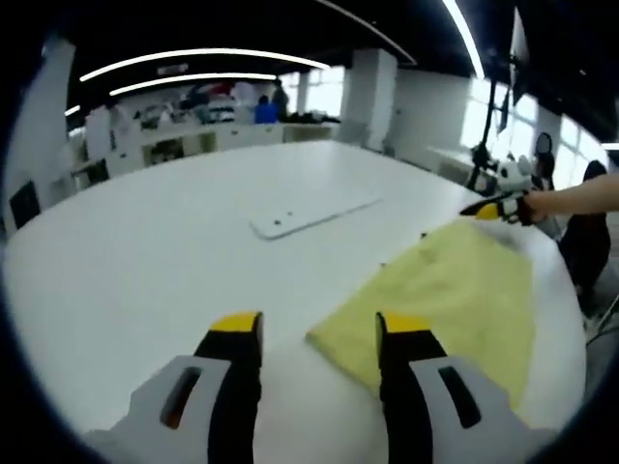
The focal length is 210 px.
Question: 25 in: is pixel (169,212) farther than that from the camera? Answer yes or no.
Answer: No

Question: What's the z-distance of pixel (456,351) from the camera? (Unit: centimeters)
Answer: 12.4 cm

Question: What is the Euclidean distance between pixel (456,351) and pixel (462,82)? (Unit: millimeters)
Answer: 4973 mm

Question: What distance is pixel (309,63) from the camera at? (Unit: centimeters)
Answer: 411.7 cm

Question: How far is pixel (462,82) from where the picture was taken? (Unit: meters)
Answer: 2.667 m

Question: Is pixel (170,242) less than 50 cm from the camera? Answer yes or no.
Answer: Yes

